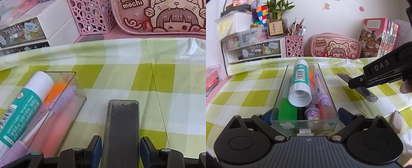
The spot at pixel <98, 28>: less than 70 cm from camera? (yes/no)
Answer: yes
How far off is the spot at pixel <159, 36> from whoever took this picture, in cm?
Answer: 31.4 cm
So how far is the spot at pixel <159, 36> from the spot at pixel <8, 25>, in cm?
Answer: 29.5 cm
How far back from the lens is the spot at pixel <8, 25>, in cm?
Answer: 33.3 cm
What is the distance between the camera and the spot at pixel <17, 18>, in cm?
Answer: 34.1 cm
